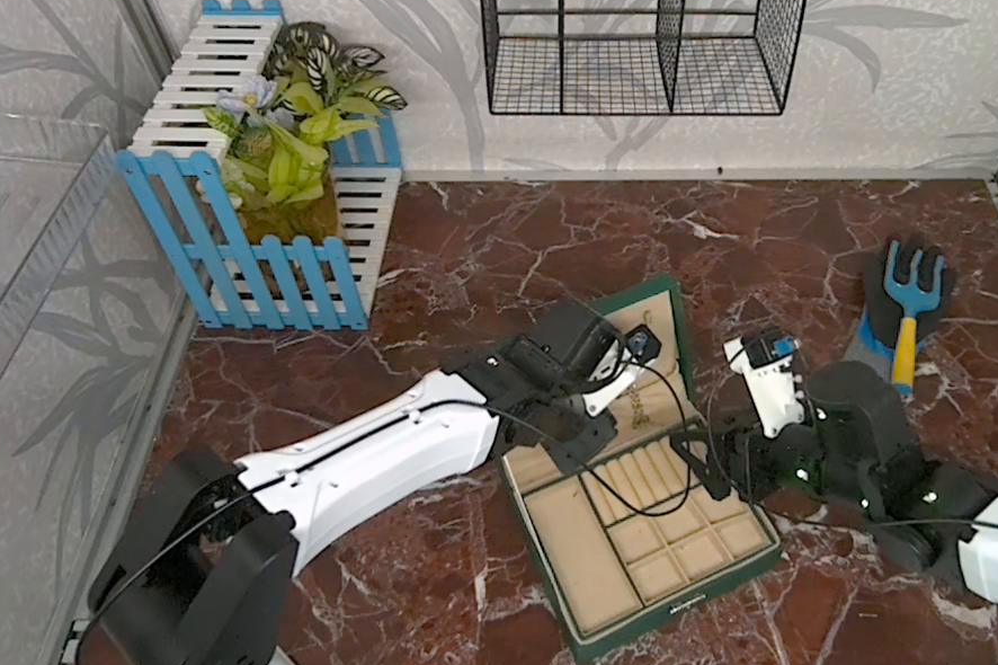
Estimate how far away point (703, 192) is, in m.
1.221
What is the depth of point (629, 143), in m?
1.234
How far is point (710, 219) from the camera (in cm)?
118.6
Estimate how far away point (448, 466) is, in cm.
57.7
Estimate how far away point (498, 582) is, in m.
0.864
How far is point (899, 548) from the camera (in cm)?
60.5
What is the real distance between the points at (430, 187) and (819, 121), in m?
0.579
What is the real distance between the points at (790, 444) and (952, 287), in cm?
50.9
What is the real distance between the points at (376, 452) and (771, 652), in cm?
51.1
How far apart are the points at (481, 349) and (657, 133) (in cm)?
65.8
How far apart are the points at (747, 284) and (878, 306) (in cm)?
16.7
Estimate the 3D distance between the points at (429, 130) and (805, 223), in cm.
55.9
